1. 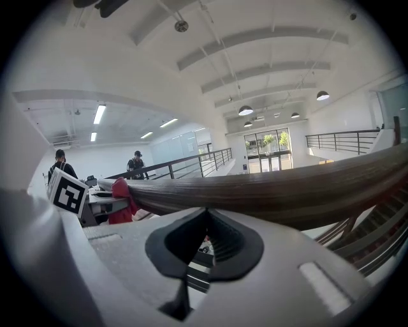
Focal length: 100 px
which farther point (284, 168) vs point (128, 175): Point (284, 168).
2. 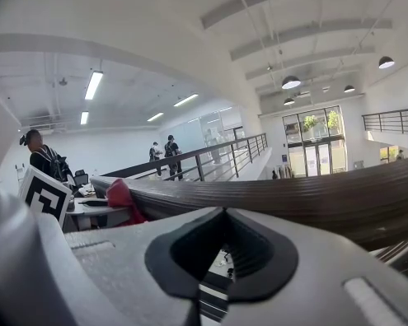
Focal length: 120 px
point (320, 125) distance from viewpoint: 4.8 m.
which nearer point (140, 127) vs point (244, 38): Point (244, 38).
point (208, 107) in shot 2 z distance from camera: 5.1 m.
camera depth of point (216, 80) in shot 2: 2.2 m.
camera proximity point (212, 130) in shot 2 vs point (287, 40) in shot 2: Point (287, 40) in shot 2.
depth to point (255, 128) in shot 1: 6.2 m.
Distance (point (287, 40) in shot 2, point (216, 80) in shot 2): 2.5 m.
